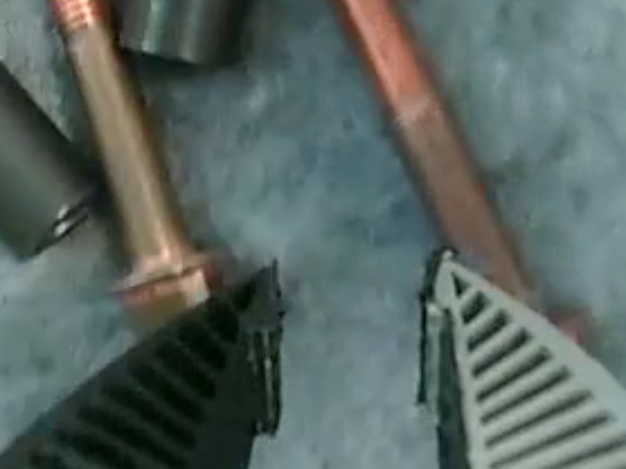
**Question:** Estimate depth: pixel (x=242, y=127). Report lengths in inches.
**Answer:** 6.6in

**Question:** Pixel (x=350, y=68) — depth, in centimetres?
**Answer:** 16.5cm

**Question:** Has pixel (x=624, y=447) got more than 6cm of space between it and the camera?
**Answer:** yes

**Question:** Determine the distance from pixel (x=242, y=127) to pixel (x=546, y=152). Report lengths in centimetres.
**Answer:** 5.0cm

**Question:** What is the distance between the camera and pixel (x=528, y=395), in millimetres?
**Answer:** 99mm

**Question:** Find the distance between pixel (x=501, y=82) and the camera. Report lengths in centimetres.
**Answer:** 16.2cm

